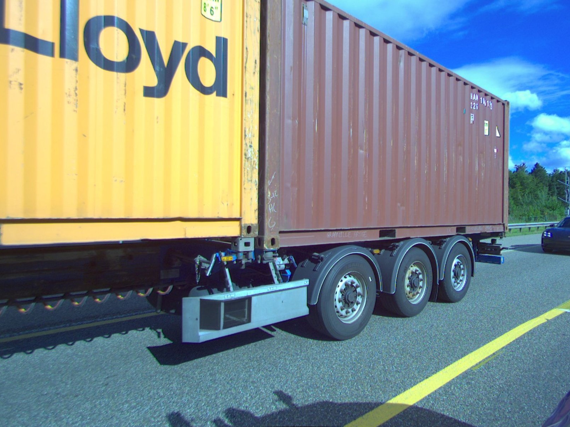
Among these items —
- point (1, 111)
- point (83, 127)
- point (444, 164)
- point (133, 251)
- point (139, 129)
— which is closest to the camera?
point (1, 111)

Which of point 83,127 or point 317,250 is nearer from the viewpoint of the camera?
point 83,127

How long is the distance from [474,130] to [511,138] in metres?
1.63

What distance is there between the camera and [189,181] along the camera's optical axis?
9.57 ft

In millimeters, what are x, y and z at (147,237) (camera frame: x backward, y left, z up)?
(-2710, 1029, -176)

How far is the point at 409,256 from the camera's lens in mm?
4853

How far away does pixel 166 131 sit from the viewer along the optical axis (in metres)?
2.76

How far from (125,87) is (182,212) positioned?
0.96m

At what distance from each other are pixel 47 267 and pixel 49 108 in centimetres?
147

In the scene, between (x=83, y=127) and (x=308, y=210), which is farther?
(x=308, y=210)

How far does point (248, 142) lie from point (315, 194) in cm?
92

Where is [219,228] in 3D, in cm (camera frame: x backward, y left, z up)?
(-307, 56, -12)

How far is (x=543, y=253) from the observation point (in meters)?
12.2

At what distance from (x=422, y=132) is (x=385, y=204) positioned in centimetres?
135

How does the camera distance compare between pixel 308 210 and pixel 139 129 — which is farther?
pixel 308 210

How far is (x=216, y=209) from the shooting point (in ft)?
10.1

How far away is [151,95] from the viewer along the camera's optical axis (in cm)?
271

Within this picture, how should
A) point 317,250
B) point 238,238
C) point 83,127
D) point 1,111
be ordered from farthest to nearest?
1. point 317,250
2. point 238,238
3. point 83,127
4. point 1,111

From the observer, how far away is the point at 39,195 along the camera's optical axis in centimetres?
228

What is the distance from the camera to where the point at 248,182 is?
3.24 m

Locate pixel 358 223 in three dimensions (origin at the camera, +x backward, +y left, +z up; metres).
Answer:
(-4.18, -0.88, -0.12)

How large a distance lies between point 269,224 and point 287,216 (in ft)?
0.76

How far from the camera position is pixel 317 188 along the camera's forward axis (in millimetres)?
3738
